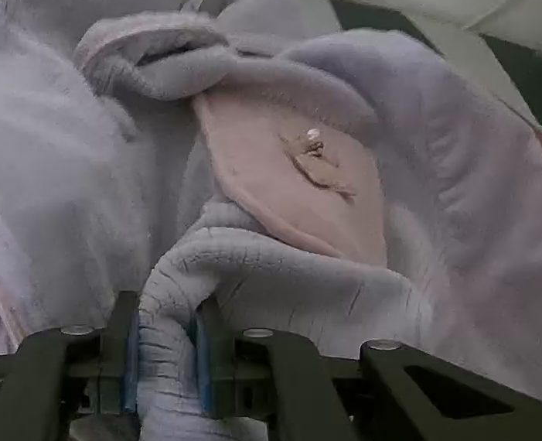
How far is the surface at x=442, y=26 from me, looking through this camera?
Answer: 19.1 inches.
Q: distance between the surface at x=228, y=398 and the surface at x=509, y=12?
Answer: 20.8 inches.
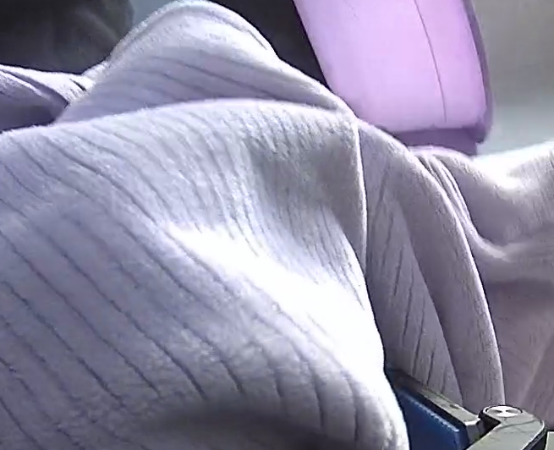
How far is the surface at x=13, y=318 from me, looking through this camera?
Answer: 2.8 inches.
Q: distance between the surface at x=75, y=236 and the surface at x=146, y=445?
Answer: 1.0 inches.
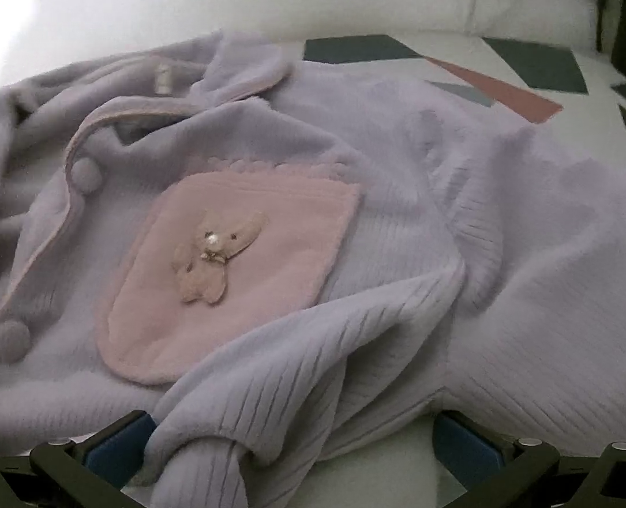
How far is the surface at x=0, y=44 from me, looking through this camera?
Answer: 15.0 inches.
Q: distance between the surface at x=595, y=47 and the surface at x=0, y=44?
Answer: 28.4 inches.
